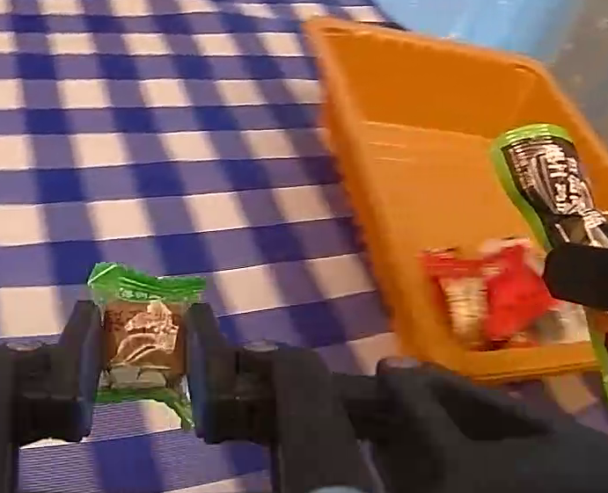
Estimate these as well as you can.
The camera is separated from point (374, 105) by 46.2 cm.
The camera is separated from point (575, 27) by 113.1 cm.
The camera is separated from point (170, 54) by 44.6 cm.
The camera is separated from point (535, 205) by 22.6 cm.
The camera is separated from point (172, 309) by 14.3 cm.
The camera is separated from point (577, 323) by 34.8 cm.
